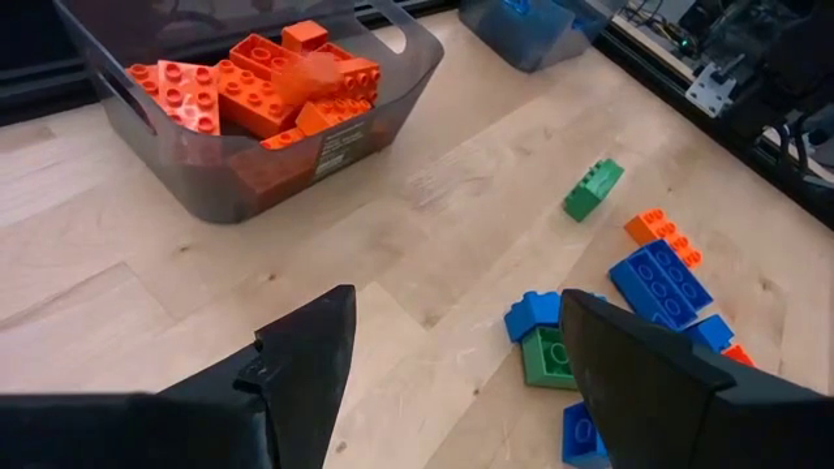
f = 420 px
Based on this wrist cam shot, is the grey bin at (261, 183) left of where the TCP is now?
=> Yep.
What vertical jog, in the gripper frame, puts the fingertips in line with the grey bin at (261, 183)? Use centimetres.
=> Up by 0.3 cm.
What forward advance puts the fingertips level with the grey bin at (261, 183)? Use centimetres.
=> 14.1 cm.
